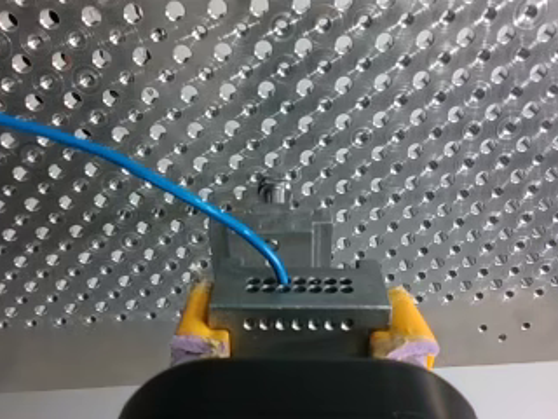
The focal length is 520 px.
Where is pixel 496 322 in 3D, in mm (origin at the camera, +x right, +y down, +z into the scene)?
(150, 78, 358)

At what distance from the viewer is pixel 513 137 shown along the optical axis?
0.941ft

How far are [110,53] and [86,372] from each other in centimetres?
23.4

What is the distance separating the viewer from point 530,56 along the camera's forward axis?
265 millimetres

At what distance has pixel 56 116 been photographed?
11.10 inches

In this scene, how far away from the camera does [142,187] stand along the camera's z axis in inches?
11.94

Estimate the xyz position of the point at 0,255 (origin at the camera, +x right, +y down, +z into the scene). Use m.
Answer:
(-0.170, 0.028, 0.327)

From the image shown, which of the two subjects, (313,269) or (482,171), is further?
(482,171)

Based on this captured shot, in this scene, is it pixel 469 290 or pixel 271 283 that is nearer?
pixel 271 283

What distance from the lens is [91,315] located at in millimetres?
353

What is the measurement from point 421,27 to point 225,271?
0.185 meters

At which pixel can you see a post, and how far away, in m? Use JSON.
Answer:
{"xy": [271, 185], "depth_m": 0.297}

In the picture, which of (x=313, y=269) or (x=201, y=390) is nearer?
(x=201, y=390)

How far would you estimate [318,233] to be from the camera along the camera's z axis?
177 mm

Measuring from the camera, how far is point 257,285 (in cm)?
12.3

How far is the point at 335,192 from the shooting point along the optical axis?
305 mm

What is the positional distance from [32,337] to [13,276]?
5.2 centimetres

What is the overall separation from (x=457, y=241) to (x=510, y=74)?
10.4 cm
